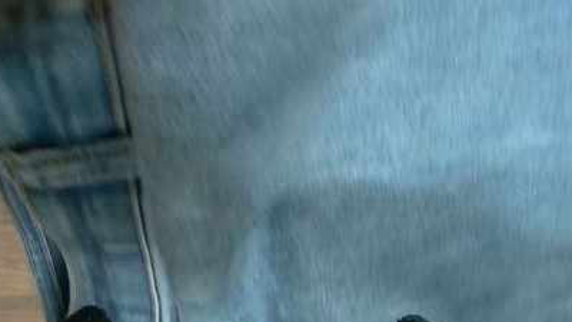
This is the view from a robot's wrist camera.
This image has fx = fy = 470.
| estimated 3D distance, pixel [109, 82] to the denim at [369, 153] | 83 mm |
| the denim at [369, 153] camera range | 152 mm |
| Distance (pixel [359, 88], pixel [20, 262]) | 158 mm |
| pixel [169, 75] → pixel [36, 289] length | 144 mm |
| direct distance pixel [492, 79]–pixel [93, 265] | 139 mm |
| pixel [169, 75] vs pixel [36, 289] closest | pixel [169, 75] |
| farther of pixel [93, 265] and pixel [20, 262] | pixel [20, 262] |
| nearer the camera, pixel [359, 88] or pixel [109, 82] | pixel [109, 82] |
